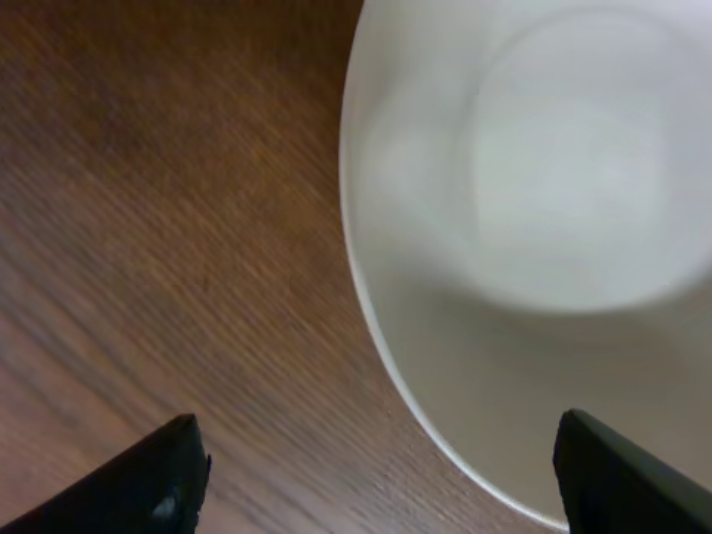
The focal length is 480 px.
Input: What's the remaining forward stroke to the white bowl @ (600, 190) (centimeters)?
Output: It's 9.6 cm.
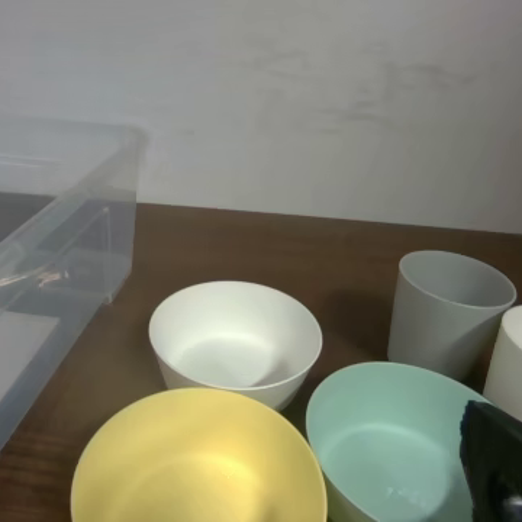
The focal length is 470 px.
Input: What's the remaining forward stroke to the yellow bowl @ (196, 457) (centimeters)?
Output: It's 13.3 cm.
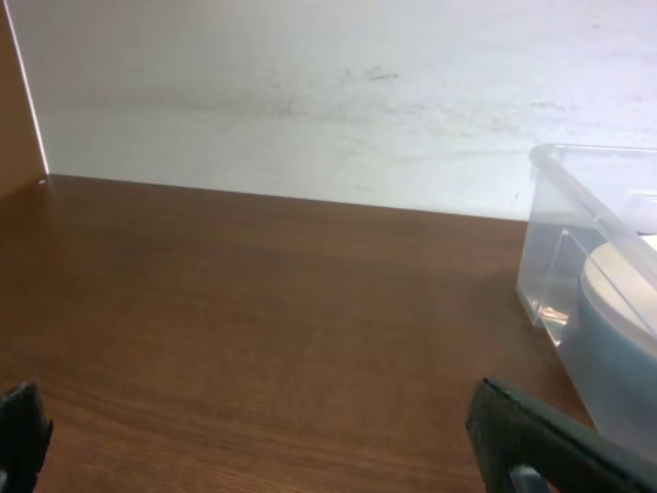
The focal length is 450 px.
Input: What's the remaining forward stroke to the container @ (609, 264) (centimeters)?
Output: It's 16.6 cm.
